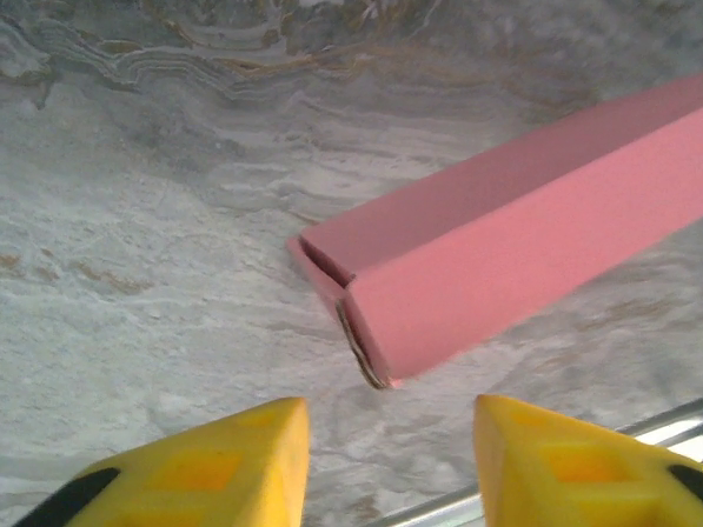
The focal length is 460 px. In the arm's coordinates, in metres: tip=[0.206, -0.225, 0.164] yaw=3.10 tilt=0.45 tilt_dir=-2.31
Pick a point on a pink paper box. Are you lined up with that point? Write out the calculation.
Pink paper box: pixel (554, 225)
Spot straight below the gripper: (363, 383)
Error right in the picture ≈ 0.051 m
Error up in the picture ≈ 0.037 m
Picture right, in the arm's axes = (cos(yaw), sin(yaw)) = (cos(3.10), sin(3.10)) = (-0.999, 0.042)
Picture up, in the arm's axes = (-sin(yaw), cos(yaw)) = (-0.042, -0.999)
Move = error right × picture right + error up × picture up = 0.051 × (-0.999, 0.042) + 0.037 × (-0.042, -0.999) = (-0.053, -0.035) m
Goal = tip + move = (0.206, -0.225) + (-0.053, -0.035) = (0.153, -0.260) m
Length of the move = √((-0.053)² + (-0.035)²) = 0.064 m
Lined up (within 0.02 m)? 0.064 ≥ 0.02, so no
